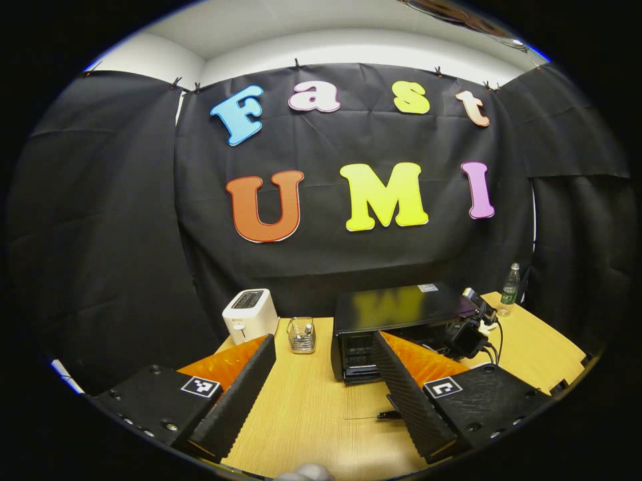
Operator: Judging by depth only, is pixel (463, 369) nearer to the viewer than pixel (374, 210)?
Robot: yes
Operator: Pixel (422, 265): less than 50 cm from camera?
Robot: no
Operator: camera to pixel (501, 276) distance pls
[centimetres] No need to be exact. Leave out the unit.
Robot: 77
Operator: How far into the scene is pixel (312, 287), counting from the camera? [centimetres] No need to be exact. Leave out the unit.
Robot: 80
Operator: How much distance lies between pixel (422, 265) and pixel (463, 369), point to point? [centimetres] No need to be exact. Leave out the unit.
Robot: 78
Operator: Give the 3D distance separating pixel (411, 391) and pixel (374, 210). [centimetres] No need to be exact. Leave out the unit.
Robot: 76
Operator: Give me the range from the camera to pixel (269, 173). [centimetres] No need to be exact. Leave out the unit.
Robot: 77
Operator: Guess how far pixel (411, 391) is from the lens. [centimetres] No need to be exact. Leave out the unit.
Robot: 7
